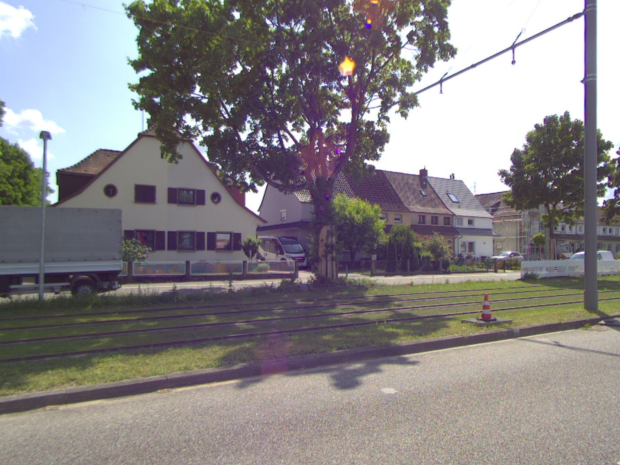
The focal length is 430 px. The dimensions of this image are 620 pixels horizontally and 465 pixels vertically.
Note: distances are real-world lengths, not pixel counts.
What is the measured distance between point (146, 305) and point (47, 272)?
403 cm

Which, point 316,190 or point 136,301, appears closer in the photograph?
point 136,301

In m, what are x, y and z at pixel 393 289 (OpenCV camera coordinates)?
(3.16, 2.06, 16.05)

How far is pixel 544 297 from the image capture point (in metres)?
13.7

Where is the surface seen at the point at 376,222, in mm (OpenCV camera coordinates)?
(5498, -756, 34926)

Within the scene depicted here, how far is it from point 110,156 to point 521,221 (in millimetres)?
47300

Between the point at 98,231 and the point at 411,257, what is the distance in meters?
22.3

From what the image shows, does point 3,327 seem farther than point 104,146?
No

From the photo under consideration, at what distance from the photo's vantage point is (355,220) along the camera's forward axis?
33890mm

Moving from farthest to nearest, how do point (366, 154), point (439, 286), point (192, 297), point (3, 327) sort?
1. point (366, 154)
2. point (439, 286)
3. point (192, 297)
4. point (3, 327)

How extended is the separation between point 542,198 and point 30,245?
1070 inches

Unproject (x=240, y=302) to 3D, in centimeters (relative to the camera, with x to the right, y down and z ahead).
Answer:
(-192, 188, 1193)

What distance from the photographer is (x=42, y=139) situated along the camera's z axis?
467 inches

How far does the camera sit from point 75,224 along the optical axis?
13081 millimetres

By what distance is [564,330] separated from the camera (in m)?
8.24

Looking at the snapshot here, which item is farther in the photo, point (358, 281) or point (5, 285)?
point (358, 281)

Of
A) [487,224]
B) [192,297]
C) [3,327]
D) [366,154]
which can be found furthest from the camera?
[487,224]

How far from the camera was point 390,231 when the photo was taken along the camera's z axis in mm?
34132

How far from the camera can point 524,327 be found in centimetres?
834

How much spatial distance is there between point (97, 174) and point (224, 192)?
7.95 meters

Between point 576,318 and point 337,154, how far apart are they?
13621 millimetres

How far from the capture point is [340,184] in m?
42.0

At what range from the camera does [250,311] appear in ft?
34.9
